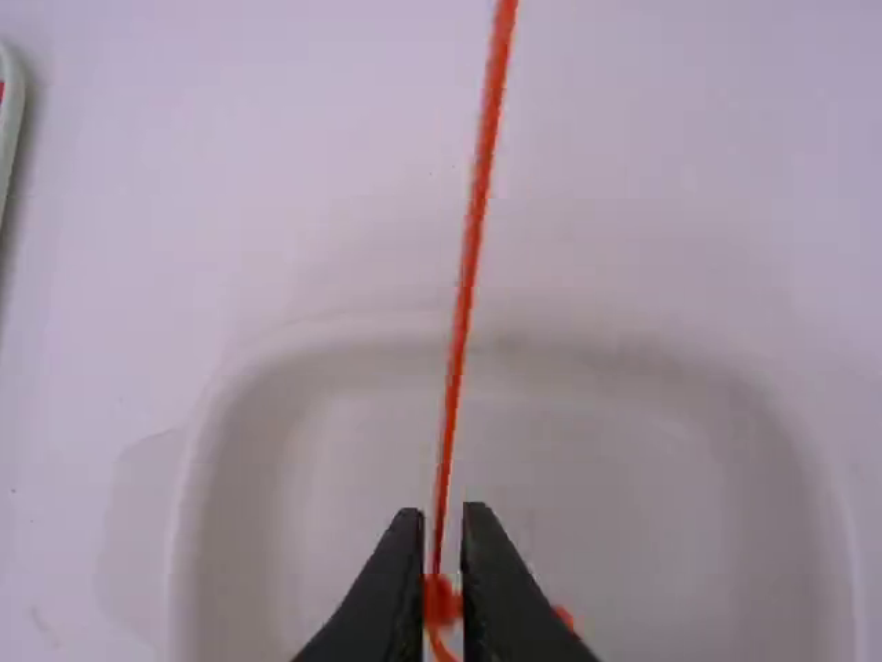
- sideways alignment to the dish at (648,455) (inches): right: 2.7
- axial distance tip to the dish at (648,455) (inches): 3.1
